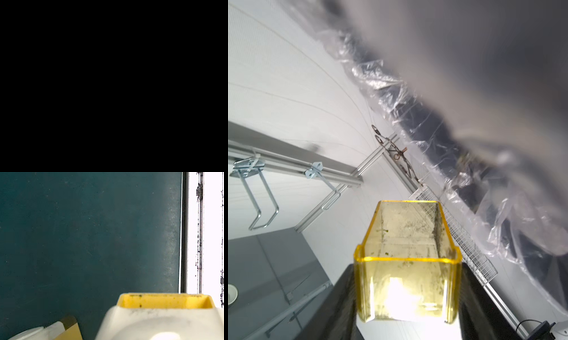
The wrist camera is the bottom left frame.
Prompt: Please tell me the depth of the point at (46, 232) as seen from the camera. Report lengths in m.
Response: As far as I can tell, the point at (46, 232) is 0.303 meters from the camera.

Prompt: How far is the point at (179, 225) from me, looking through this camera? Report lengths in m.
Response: The camera sees the point at (179, 225) at a depth of 0.267 meters.

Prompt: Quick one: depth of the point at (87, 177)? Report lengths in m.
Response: Along the camera's viewing axis, the point at (87, 177) is 0.294 meters out.

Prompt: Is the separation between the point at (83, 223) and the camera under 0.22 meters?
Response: No

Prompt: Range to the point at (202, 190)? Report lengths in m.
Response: The camera's distance to the point at (202, 190) comes out to 0.261 meters.

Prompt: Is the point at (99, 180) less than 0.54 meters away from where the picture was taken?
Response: Yes

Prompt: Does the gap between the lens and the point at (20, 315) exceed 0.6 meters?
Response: No

